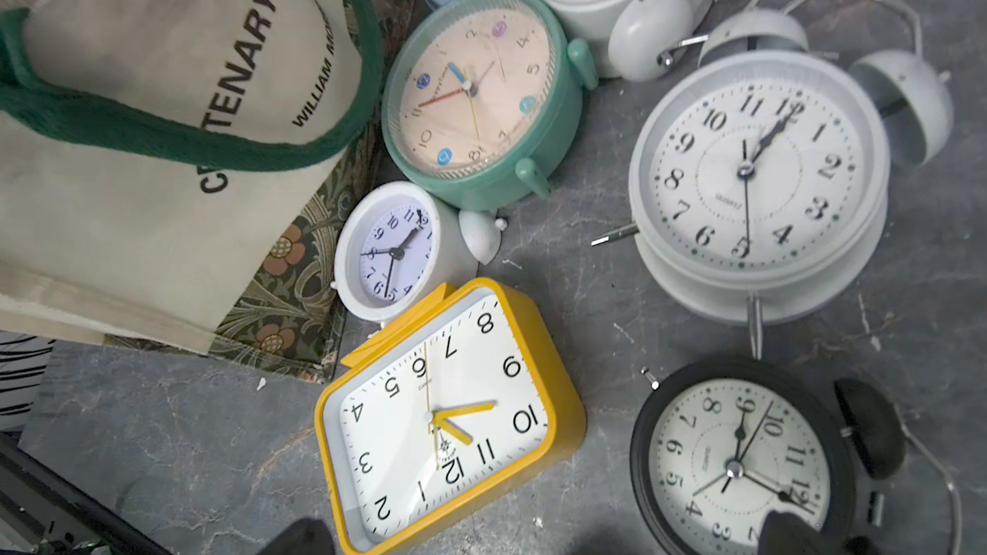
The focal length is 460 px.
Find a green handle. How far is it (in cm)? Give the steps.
Location: (580, 52)
Opposite edges: (574, 40), (591, 89)
Size in the image = √((591 − 574)² + (89 − 40)²) = 52 px
Actual size ≈ 2.8 cm
Distance = focal length × actual size ÷ size in the image = 460 × 2.8 ÷ 52 = 24.8 cm
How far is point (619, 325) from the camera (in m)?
0.257
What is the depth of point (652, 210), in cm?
21.6
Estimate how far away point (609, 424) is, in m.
0.247
